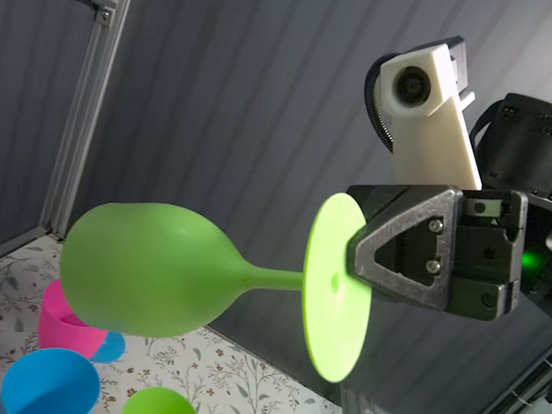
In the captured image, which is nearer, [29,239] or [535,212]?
[535,212]

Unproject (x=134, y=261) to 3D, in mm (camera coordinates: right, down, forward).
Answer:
(-75, 27, 185)

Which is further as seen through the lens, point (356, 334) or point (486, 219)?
point (486, 219)

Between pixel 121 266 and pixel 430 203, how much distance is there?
16.7 centimetres

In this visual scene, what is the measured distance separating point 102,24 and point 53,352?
537 mm

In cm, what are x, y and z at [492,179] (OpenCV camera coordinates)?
(15.3, -1.7, 27.2)

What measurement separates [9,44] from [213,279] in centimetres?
51.7

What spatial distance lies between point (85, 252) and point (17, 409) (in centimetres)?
26.6

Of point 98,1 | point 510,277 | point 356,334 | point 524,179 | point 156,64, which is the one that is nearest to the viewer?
point 356,334

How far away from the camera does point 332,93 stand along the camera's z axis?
647 millimetres

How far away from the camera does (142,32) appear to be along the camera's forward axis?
25.97 inches

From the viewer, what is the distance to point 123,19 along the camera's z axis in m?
0.66

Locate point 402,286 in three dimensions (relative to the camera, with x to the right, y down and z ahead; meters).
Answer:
(0.065, 0.039, 0.191)

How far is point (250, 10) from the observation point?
2.063ft

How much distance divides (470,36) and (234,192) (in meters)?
0.46

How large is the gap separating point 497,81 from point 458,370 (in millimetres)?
527

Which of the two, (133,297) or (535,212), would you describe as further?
(535,212)

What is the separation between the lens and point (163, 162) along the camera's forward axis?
2.361 ft

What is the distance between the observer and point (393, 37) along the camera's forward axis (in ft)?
2.02

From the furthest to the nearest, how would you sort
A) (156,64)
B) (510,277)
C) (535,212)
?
(156,64)
(535,212)
(510,277)

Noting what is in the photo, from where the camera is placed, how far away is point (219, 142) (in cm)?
69.3

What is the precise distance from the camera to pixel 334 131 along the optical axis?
662 mm

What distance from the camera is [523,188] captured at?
0.873ft
